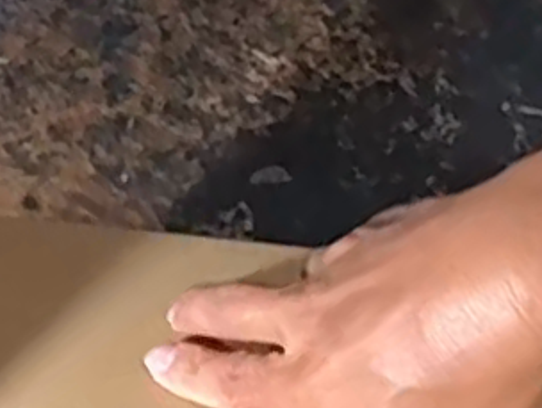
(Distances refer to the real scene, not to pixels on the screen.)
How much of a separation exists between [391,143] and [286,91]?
79mm

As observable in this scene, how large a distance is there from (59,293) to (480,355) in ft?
0.61

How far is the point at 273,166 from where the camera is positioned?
26.72 inches

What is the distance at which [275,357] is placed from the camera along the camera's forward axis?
34.6cm

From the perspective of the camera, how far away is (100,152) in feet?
2.24

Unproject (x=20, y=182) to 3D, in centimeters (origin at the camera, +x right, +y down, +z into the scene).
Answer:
(-16.4, -1.4, 67.1)

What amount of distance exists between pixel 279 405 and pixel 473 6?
463 millimetres

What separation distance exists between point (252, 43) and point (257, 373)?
40.8 centimetres

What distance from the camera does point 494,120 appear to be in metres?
0.70

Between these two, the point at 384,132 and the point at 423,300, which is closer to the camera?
the point at 423,300

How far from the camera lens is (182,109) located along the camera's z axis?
0.70 m

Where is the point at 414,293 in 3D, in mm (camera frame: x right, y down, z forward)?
(40, 25, 302)

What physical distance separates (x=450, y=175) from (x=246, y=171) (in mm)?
129

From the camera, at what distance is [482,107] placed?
0.70 metres

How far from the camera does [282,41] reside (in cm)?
72.6

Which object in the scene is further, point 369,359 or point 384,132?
point 384,132

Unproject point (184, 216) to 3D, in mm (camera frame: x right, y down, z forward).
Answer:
(-55, 8, 663)

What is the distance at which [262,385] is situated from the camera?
34.9 centimetres

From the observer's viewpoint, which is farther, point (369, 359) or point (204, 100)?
point (204, 100)

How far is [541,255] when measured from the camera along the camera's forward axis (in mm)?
281

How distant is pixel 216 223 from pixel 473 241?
378mm
